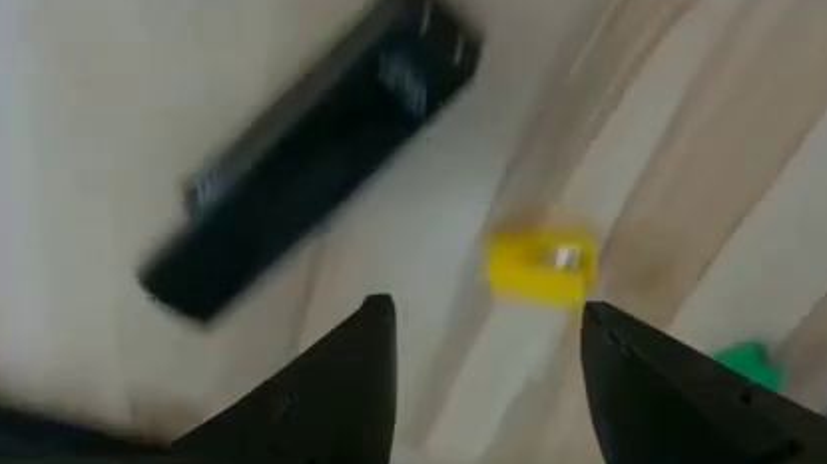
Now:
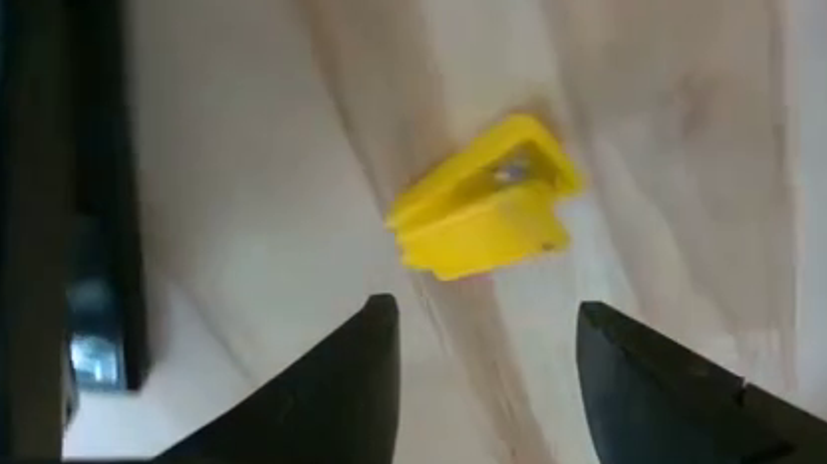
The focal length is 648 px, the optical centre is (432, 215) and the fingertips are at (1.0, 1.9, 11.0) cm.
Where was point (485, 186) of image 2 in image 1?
[552, 260]
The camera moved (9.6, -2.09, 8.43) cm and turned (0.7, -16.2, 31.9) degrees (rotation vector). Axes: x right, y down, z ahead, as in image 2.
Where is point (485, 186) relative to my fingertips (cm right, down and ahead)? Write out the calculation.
Same point in image 1: (552, 260)
Lens distortion: small
Corrected for the turn = (552, 260) rotated by (-0.7, 16.2, -31.9) degrees = (757, 142)
Disparity in x = 757 - 485 = 272 px
Pixels from centre = 757 - 432 = 325 px
Depth = (focal length * move right - pixels from centre * move ahead) / disparity = (648 * 9.6 - 325 * 8.43) / 272 = (6220.8 - 2739.75) / 272 = 3481.05 / 272 = 12.8 cm
Right of the camera = (x - centre x) * depth / focal length = (485 - 432) * 12.8 / 648 = 1.0 cm
Down from the camera = (y - centre y) * depth / focal length = (186 - 215) * 12.8 / 648 = -0.6 cm
From the fingertips = (right, down, depth) - fingertips = (1.0, -0.6, 12.8) - (1.0, 1.9, 11.0) = (0.0, -2.5, 1.8) cm
Would the fingertips close on that exact spot? no
